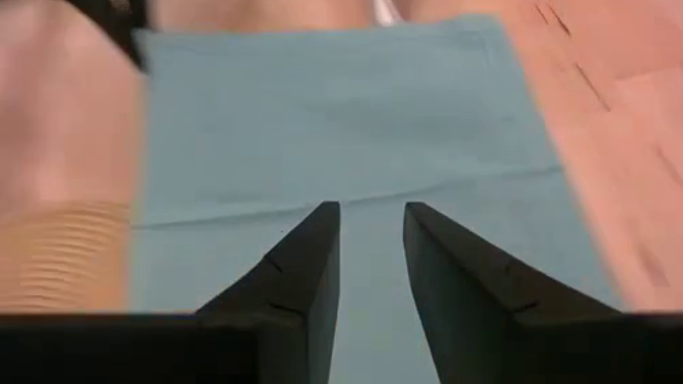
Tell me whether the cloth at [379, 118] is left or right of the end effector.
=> Right.
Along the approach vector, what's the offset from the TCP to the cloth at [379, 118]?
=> Around 5.8 inches.
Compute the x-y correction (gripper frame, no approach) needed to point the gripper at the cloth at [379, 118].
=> Right by 0.7 inches and down by 0.8 inches.
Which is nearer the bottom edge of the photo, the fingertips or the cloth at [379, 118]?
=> The fingertips.
